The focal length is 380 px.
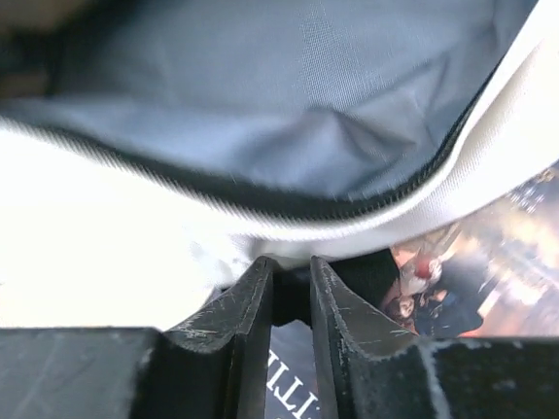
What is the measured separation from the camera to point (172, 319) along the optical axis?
19.9cm

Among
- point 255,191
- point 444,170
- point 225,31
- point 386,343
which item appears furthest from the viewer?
point 225,31

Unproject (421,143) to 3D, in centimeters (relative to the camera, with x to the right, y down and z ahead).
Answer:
(5.3, -2.5, 14.1)

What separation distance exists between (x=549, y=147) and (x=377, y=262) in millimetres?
73

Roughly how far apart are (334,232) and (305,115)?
0.055m

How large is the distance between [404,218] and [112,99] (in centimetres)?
14.2

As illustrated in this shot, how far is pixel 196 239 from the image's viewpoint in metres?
0.160

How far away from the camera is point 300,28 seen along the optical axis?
6.32 inches

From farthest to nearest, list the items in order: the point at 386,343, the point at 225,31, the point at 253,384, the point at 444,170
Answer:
1. the point at 225,31
2. the point at 444,170
3. the point at 253,384
4. the point at 386,343

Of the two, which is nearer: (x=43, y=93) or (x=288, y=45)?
(x=288, y=45)

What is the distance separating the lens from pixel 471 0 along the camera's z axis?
0.136 m

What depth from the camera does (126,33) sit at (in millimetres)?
185

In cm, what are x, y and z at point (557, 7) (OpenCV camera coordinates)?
(8.9, -6.4, 11.9)

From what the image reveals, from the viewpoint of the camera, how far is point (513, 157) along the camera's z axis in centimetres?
12.8

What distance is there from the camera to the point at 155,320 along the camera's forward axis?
0.204 m

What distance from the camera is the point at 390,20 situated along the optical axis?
14.8 centimetres

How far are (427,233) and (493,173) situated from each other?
0.032m

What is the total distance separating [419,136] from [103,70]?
14.9cm

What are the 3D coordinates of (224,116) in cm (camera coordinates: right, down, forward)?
(-2.4, -4.0, 16.5)

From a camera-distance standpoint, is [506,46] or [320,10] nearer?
[506,46]

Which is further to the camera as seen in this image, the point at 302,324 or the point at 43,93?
the point at 43,93

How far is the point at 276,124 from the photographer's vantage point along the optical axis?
15.8 centimetres

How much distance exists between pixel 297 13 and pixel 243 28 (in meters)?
0.024
